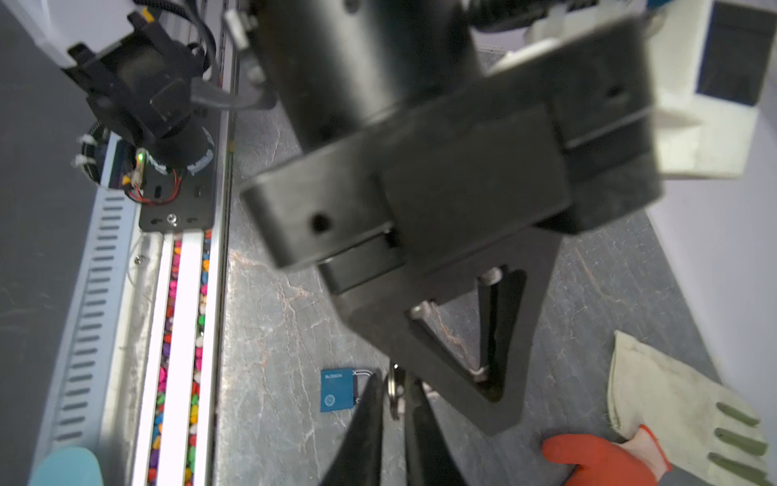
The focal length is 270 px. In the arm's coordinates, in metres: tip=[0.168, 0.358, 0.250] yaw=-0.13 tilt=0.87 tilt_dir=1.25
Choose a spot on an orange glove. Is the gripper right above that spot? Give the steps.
Orange glove: pixel (632, 463)
Going straight down, the gripper lands at: (342, 363)
Error right in the picture ~ 0.351 m
Error up in the picture ~ -0.106 m
Picture right, in the arm's axes = (cos(yaw), sin(yaw)) = (cos(-0.13), sin(-0.13)) = (0.992, -0.130)
Picture up, in the arm's axes = (-sin(yaw), cos(yaw)) = (0.130, 0.992)
Move = error right * picture right + error up * picture up = 0.351 * (0.992, -0.130) + (-0.106) * (0.130, 0.992) = (0.334, -0.151) m
Goal = tip + move = (0.168, 0.358) + (0.334, -0.151) = (0.502, 0.207) m
Length of the move = sqrt(0.334**2 + (-0.151)**2) = 0.367 m
Lined up (within 0.02 m)? 0.367 >= 0.02, so no
